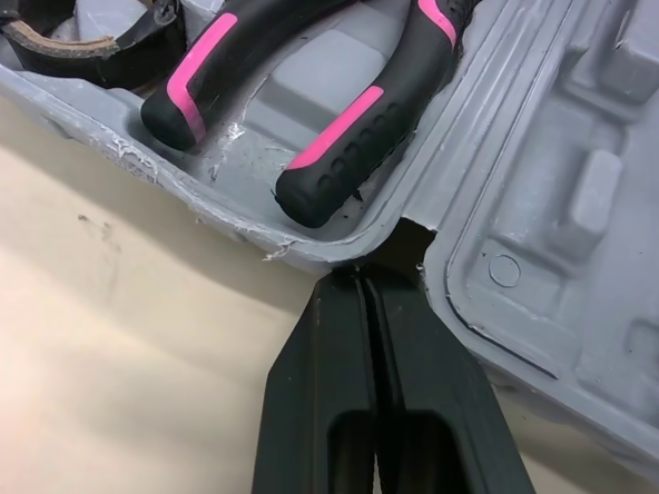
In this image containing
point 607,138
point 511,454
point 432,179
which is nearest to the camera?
point 511,454

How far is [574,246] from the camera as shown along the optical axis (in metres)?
0.10

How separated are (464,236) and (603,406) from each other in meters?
0.04

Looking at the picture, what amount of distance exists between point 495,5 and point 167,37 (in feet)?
0.27

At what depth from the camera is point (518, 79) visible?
10.3 cm

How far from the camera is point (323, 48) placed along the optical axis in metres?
0.11

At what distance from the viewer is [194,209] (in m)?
0.08

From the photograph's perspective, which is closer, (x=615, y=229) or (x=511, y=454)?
(x=511, y=454)

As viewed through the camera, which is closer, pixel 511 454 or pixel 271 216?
pixel 511 454

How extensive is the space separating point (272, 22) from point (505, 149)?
2.41 inches

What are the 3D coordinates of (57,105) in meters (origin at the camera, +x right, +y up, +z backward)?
(-0.055, 0.028, -0.086)

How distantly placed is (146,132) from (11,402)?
66 mm

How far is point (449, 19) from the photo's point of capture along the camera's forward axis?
3.99 inches

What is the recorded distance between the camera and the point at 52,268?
0.343 feet

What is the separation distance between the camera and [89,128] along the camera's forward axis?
8.5 cm

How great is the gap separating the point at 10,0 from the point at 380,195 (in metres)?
0.09

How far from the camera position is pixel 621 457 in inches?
3.15

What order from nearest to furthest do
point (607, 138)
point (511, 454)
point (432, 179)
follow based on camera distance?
1. point (511, 454)
2. point (432, 179)
3. point (607, 138)

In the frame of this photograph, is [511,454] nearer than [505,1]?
Yes

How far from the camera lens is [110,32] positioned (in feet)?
0.33

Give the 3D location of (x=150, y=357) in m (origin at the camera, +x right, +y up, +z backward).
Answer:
(-0.041, -0.025, -0.099)

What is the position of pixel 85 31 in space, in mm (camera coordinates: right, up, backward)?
(-58, 51, -101)
